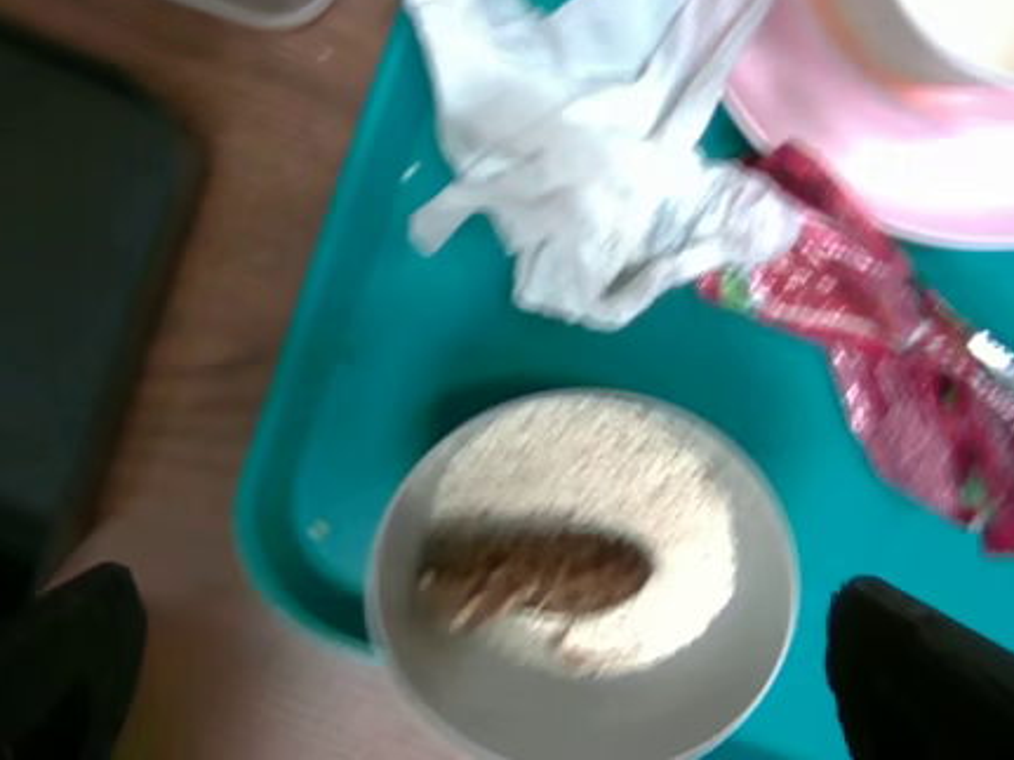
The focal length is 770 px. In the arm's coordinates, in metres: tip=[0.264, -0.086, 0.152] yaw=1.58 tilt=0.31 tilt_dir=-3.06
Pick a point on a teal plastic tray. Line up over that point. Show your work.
Teal plastic tray: at (410, 349)
Where the gripper would land: (496, 372)
Error right in the picture ≈ -0.029 m
Error up in the picture ≈ 0.006 m
Picture right, in the arm's axes = (cos(yaw), sin(yaw)) = (cos(1.58), sin(1.58)) = (-0.009, 1.000)
Picture up, in the arm's axes = (-sin(yaw), cos(yaw)) = (-1.000, -0.009)
Move = error right * picture right + error up * picture up = -0.029 * (-0.009, 1.000) + 0.006 * (-1.000, -0.009) = (-0.006, -0.029) m
Goal = tip + move = (0.264, -0.086) + (-0.006, -0.029) = (0.258, -0.115) m
Length of the move = sqrt((-0.006)^2 + (-0.029)^2) = 0.030 m
Lined up before the move (within 0.02 m)? 0.030 >= 0.02, so no
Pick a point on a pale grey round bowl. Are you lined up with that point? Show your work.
Pale grey round bowl: at (521, 714)
Where the gripper would land: (496, 372)
Error right in the picture ≈ 0.009 m
Error up in the picture ≈ -0.104 m
Picture right, in the arm's axes = (cos(yaw), sin(yaw)) = (cos(1.58), sin(1.58)) = (-0.009, 1.000)
Picture up, in the arm's axes = (-sin(yaw), cos(yaw)) = (-1.000, -0.009)
Move = error right * picture right + error up * picture up = 0.009 * (-0.009, 1.000) + (-0.104) * (-1.000, -0.009) = (0.104, 0.010) m
Goal = tip + move = (0.264, -0.086) + (0.104, 0.010) = (0.368, -0.076) m
Length of the move = sqrt(0.104^2 + 0.010^2) = 0.104 m
Lined up (within 0.02 m)? 0.104 >= 0.02, so no
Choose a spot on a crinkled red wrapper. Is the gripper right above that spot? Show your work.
Crinkled red wrapper: at (961, 445)
Where the gripper would land: (496, 372)
Error right in the picture ≈ 0.135 m
Error up in the picture ≈ -0.014 m
Picture right, in the arm's axes = (cos(yaw), sin(yaw)) = (cos(1.58), sin(1.58)) = (-0.009, 1.000)
Picture up, in the arm's axes = (-sin(yaw), cos(yaw)) = (-1.000, -0.009)
Move = error right * picture right + error up * picture up = 0.135 * (-0.009, 1.000) + (-0.014) * (-1.000, -0.009) = (0.013, 0.135) m
Goal = tip + move = (0.264, -0.086) + (0.013, 0.135) = (0.277, 0.049) m
Length of the move = sqrt(0.013^2 + 0.135^2) = 0.136 m
Lined up (within 0.02 m)? 0.136 >= 0.02, so no
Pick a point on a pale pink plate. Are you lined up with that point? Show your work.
Pale pink plate: at (970, 182)
Where the gripper would land: (496, 372)
Error right in the picture ≈ 0.140 m
Error up in the picture ≈ 0.062 m
Picture right, in the arm's axes = (cos(yaw), sin(yaw)) = (cos(1.58), sin(1.58)) = (-0.009, 1.000)
Picture up, in the arm's axes = (-sin(yaw), cos(yaw)) = (-1.000, -0.009)
Move = error right * picture right + error up * picture up = 0.140 * (-0.009, 1.000) + 0.062 * (-1.000, -0.009) = (-0.063, 0.139) m
Goal = tip + move = (0.264, -0.086) + (-0.063, 0.139) = (0.201, 0.053) m
Length of the move = sqrt((-0.063)^2 + 0.139^2) = 0.153 m
Lined up (within 0.02 m)? 0.153 >= 0.02, so no
